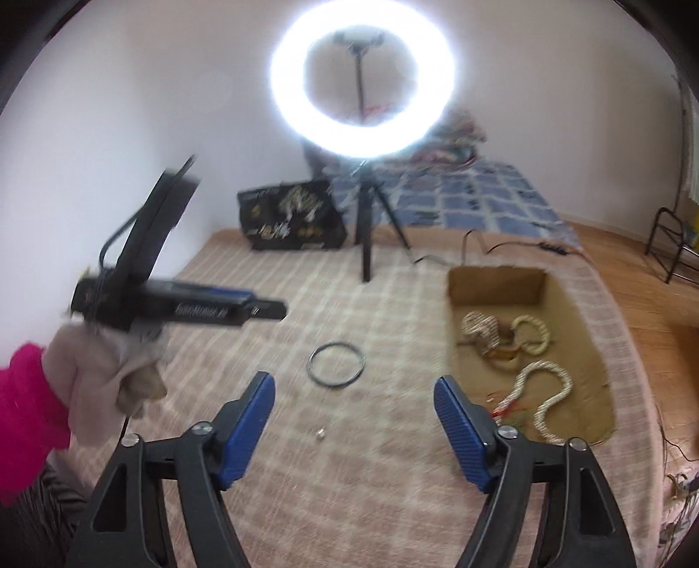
Operator: Determine the distance from the surface at <204, 363> to the surface at <496, 118>. In inches, please.
Robot: 66.6 in.
Operator: The surface at <280, 352>: more than 6 in from the lens or not?
Robot: Yep.
Operator: depth from camera for the surface at <433, 309>
In inches, please.
Robot: 14.9 in.
Operator: Which of the surface at <563, 295> and the surface at <192, 268> is at the greater distance from the camera?
Robot: The surface at <192, 268>.
Operator: The surface at <496, 118> farther than the surface at <199, 102> by? In inches, please.
Robot: 22.6 in.
Operator: Report the depth value at the surface at <204, 363>. In inches, please.
Robot: 13.8 in.
Operator: distance the surface at <199, 102> and the surface at <192, 268>
In inches, please.
Robot: 19.3 in.
